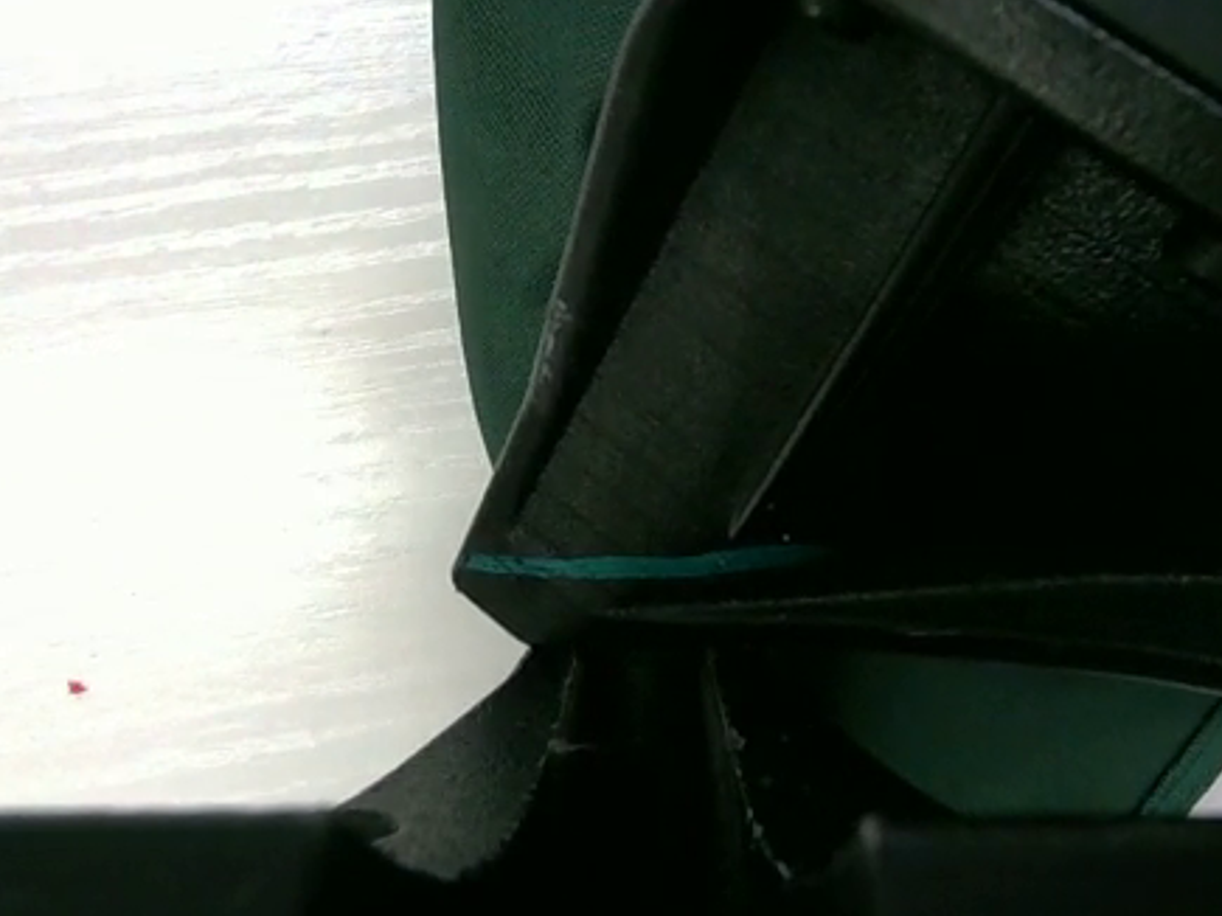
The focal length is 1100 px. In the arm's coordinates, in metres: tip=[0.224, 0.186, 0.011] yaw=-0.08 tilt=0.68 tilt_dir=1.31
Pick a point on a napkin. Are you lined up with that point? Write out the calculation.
Napkin: at (509, 63)
Spot straight below the gripper: (638, 597)
Offset right in the image ≈ -0.016 m
Offset up in the image ≈ 0.070 m
Image right, in the arm's axes = (cos(yaw), sin(yaw)) = (cos(-0.08), sin(-0.08)) = (0.997, -0.080)
Image up, in the arm's axes = (-sin(yaw), cos(yaw)) = (0.080, 0.997)
Move = offset right × image right + offset up × image up = -0.016 × (0.997, -0.080) + 0.070 × (0.080, 0.997) = (-0.010, 0.071) m
Target = tip + move = (0.224, 0.186) + (-0.010, 0.071) = (0.214, 0.257) m
Length of the move = √((-0.010)² + 0.071²) = 0.072 m
Lined up (within 0.02 m)? 0.072 ≥ 0.02, so no
